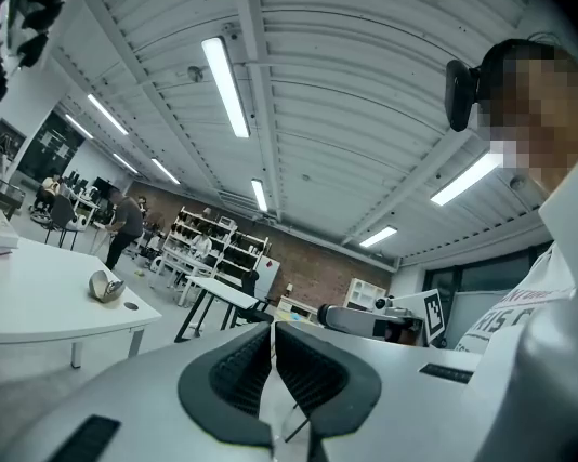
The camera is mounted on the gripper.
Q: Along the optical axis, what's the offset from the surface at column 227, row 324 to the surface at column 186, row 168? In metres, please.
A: 1.6 m
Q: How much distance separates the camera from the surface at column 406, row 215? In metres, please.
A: 2.7 m
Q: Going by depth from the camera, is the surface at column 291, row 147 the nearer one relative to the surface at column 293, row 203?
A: Yes
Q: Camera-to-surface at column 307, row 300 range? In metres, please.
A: 4.1 m
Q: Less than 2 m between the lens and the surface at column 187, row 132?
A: No
